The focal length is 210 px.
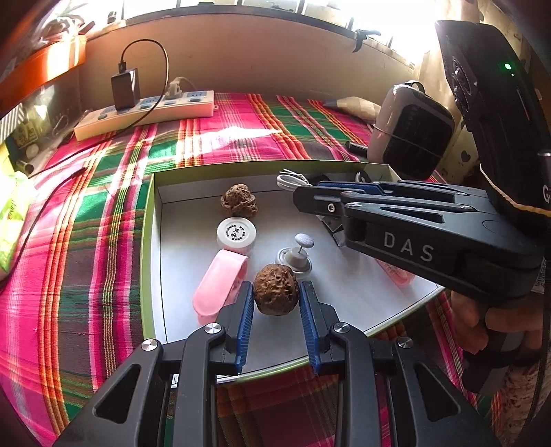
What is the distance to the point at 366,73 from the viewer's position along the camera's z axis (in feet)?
1.39

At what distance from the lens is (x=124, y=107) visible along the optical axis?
9.12 inches

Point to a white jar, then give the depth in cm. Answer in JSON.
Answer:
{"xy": [236, 236], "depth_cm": 13.8}

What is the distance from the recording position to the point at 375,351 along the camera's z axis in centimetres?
6.6

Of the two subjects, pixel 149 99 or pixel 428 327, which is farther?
pixel 149 99

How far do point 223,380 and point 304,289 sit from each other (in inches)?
2.46

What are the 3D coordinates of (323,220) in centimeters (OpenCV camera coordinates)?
(4.2, -1.1, 18.2)

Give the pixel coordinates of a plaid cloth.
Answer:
(86, 241)

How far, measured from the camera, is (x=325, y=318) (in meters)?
0.09

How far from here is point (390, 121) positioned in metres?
0.21

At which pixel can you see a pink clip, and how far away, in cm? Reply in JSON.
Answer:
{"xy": [219, 287], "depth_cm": 10.9}

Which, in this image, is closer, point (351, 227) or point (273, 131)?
point (351, 227)

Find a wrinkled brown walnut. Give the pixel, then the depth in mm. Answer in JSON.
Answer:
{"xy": [276, 292], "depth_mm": 108}

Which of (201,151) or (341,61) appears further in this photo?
(341,61)

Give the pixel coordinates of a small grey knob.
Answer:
[298,256]

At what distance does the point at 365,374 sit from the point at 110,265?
0.566 feet

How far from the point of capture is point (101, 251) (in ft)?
0.42

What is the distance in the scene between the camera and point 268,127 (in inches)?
11.28

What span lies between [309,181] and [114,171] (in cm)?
21.6

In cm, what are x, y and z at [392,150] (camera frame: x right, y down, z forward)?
(15.1, -10.8, 22.9)

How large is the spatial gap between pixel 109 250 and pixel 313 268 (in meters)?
0.16

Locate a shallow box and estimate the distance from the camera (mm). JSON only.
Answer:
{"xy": [148, 241], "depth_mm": 114}

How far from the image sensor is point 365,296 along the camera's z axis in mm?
148
